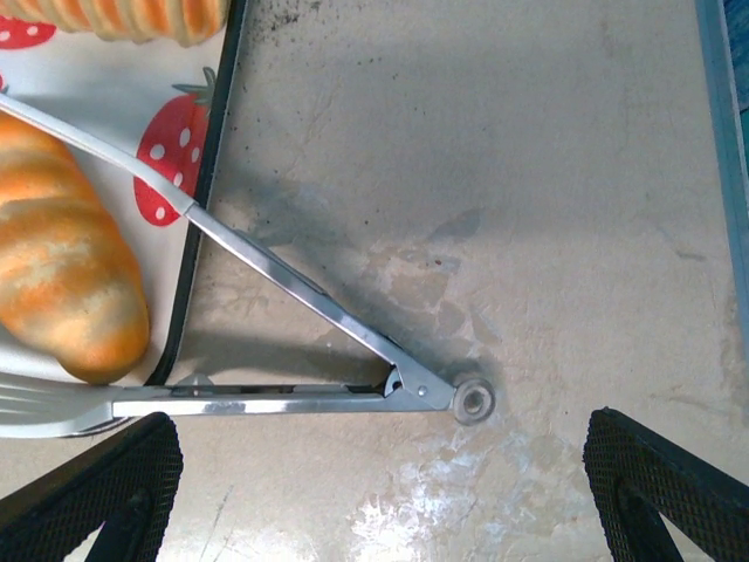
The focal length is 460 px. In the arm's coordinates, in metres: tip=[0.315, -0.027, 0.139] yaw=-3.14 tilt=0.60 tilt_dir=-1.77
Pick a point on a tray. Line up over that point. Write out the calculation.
Tray: at (121, 88)
Going straight down, the gripper lands at: (347, 371)
Gap right in the image ≈ -0.113 m
Gap up in the image ≈ 0.140 m
Image right, in the arm's axes = (cos(yaw), sin(yaw)) = (cos(-3.14), sin(-3.14)) = (-1.000, -0.002)
Image up, in the arm's axes = (-sin(yaw), cos(yaw)) = (0.002, -1.000)
Move = gap right * image right + gap up * image up = -0.113 * (-1.000, -0.002) + 0.140 * (0.002, -1.000) = (0.113, -0.140) m
Goal = tip + move = (0.315, -0.027) + (0.113, -0.140) = (0.428, -0.167) m
Length of the move = sqrt(0.113^2 + (-0.140)^2) = 0.180 m
Lined up before the move (within 0.02 m)? 0.180 >= 0.02, so no
